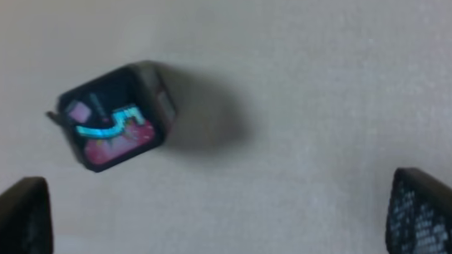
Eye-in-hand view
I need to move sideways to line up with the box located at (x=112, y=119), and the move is 4 cm left.
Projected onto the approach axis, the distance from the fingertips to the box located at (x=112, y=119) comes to 11 cm.
